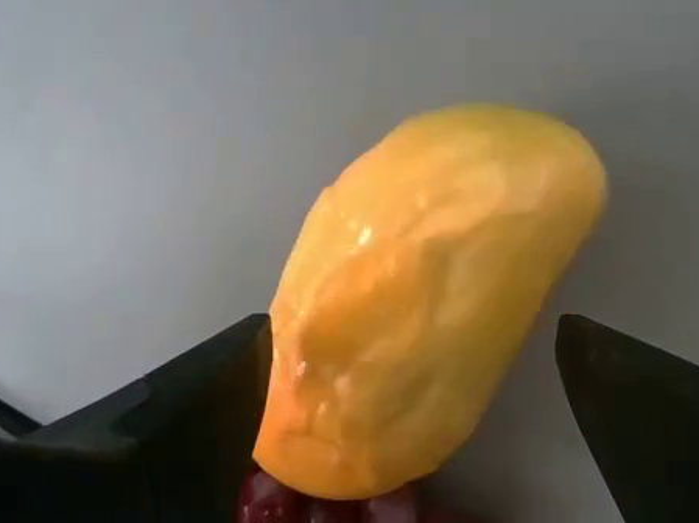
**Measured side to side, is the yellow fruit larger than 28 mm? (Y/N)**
Y

